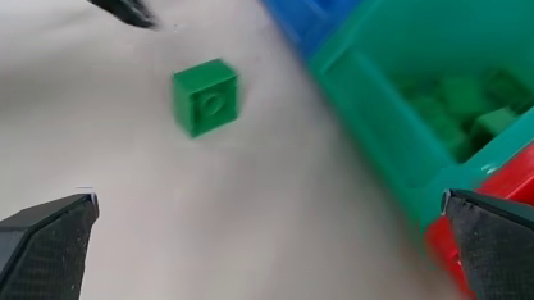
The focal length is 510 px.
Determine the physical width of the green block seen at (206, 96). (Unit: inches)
About 1.4in, judging by the image.

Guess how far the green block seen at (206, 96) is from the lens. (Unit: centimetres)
About 27.4cm.

